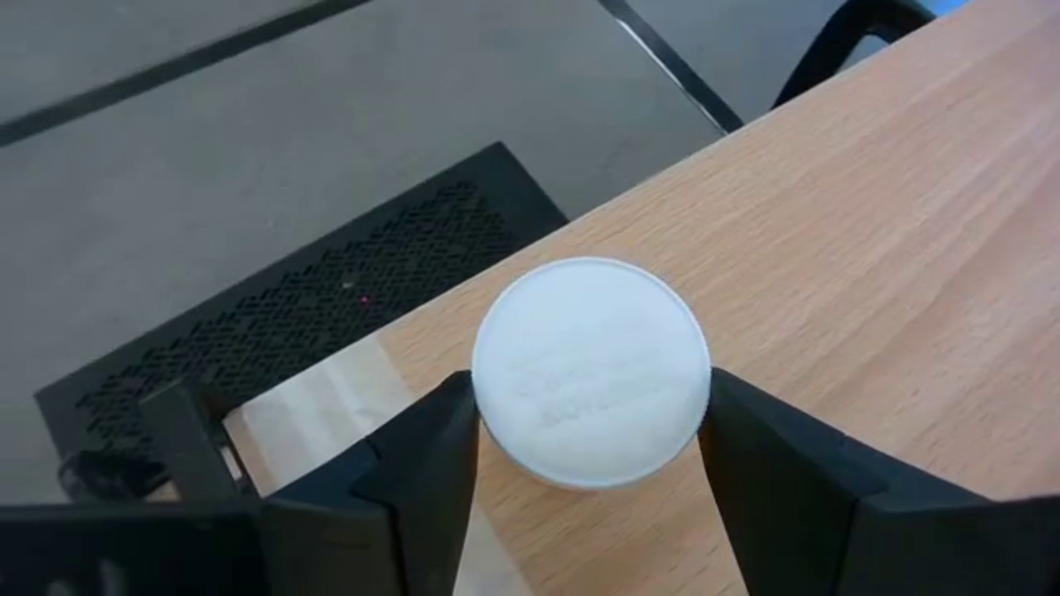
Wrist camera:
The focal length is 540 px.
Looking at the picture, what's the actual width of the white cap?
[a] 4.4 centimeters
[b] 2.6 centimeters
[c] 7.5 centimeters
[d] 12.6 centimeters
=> [a]
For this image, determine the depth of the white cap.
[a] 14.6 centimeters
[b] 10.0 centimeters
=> [b]
